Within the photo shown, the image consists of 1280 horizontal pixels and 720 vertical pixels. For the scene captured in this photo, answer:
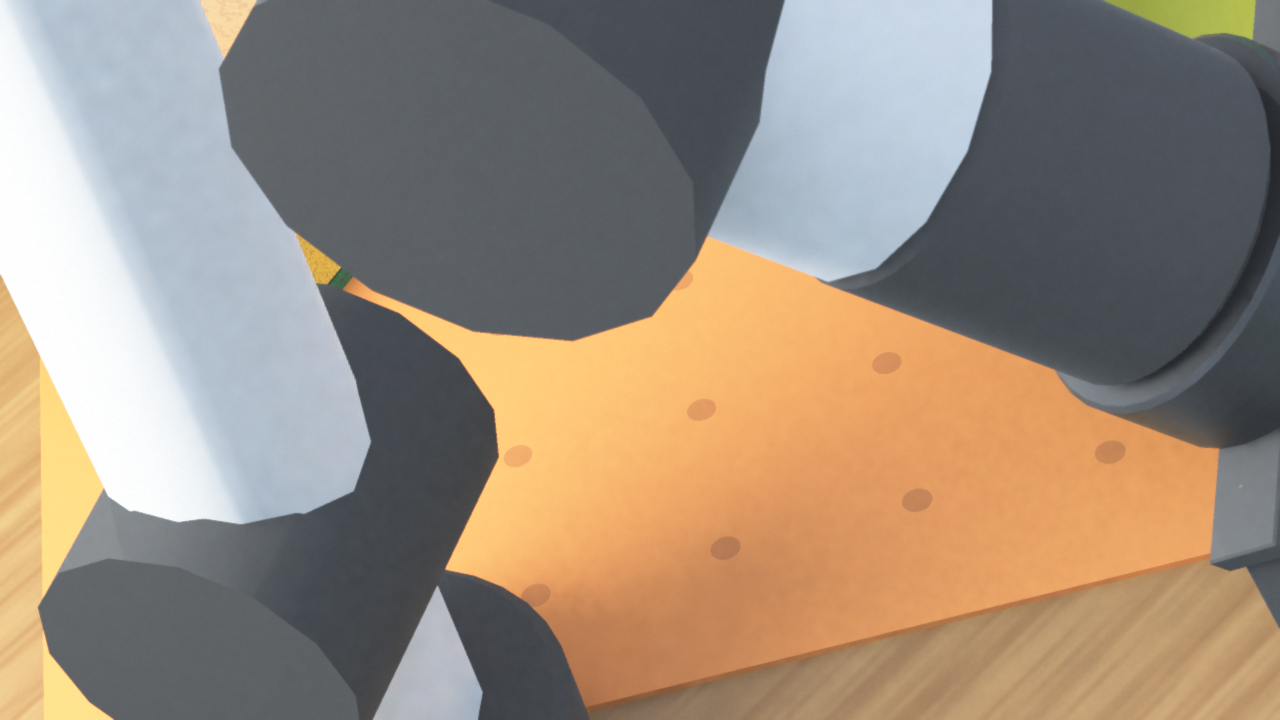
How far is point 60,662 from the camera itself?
1023mm

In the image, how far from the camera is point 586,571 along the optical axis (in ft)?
3.775

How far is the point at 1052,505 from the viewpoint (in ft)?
3.695

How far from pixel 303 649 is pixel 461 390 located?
3.40 inches

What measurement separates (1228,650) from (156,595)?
0.932 feet

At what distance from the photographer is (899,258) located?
731 millimetres

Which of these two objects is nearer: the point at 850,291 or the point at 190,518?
the point at 850,291

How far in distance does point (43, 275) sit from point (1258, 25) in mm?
281

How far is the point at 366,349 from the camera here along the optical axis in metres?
1.017

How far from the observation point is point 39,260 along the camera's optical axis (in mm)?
923

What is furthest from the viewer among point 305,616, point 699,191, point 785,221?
point 305,616

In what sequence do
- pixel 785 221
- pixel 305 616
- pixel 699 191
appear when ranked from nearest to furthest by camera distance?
pixel 699 191 < pixel 785 221 < pixel 305 616

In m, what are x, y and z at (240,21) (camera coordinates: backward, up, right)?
(-1.322, 0.107, -0.127)

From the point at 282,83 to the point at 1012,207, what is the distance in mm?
131

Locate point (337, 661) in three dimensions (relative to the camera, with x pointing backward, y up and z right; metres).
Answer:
(-0.982, -0.071, -0.071)

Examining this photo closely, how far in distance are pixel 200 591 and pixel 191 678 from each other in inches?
1.52

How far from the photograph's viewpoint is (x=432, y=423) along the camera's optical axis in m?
1.020

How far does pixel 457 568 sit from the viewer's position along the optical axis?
116.3 centimetres

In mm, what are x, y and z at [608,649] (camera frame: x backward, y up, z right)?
(-1129, -78, -9)

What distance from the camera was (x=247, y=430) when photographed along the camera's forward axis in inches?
37.96

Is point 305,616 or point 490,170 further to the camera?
point 305,616

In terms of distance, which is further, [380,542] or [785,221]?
[380,542]

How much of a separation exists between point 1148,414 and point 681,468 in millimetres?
407
